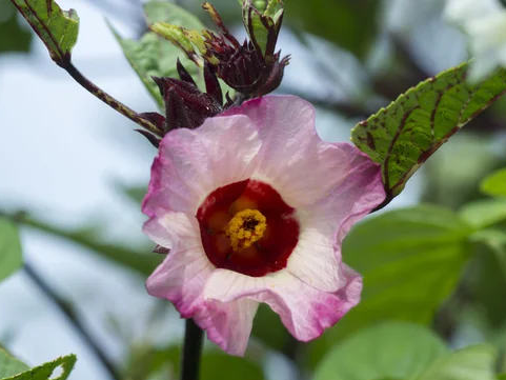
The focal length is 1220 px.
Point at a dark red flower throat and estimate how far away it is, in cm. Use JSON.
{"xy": [247, 228], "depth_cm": 41.4}
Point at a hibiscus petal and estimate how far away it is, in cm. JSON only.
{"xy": [289, 299], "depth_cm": 37.4}
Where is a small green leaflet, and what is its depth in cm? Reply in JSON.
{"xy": [436, 116], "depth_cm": 38.2}
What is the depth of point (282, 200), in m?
0.405
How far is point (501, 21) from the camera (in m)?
0.331
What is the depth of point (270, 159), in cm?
38.8
